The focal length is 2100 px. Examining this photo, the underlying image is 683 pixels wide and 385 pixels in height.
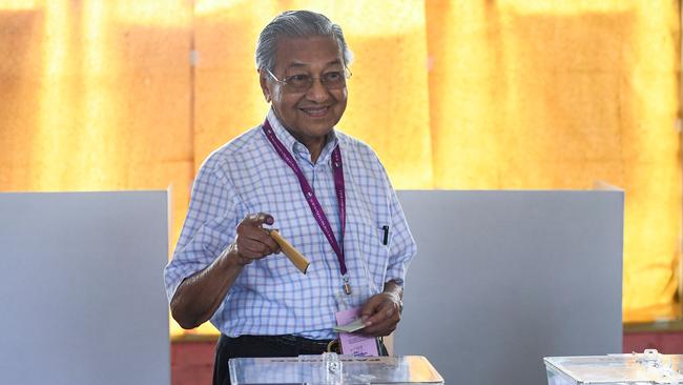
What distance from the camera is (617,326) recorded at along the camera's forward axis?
6.93 meters

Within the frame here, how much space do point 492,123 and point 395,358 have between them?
4.49m

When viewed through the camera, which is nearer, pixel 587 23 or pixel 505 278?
pixel 505 278

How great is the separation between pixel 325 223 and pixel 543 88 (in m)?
3.99

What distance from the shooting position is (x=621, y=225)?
6.95 m

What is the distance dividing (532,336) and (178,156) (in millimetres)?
1879

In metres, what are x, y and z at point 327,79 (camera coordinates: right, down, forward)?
(-0.03, -0.25, 4.66)

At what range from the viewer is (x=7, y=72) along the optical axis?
312 inches

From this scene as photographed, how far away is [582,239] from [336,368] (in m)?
3.25

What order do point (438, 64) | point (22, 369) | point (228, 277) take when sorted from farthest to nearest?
1. point (438, 64)
2. point (22, 369)
3. point (228, 277)

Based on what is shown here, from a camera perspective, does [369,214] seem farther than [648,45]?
No

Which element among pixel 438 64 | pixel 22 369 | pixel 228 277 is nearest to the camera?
pixel 228 277

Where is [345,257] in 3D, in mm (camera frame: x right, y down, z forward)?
(8, 142, 4617)

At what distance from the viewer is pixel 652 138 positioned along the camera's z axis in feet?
28.2

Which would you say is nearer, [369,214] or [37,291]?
[369,214]

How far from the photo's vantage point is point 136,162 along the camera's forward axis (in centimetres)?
809

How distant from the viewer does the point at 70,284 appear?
20.3 feet

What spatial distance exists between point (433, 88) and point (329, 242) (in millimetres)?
3829

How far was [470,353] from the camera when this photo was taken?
6.82 m

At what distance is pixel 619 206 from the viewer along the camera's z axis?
6.93m

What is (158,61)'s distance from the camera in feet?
26.3

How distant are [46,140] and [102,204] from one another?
6.00 ft
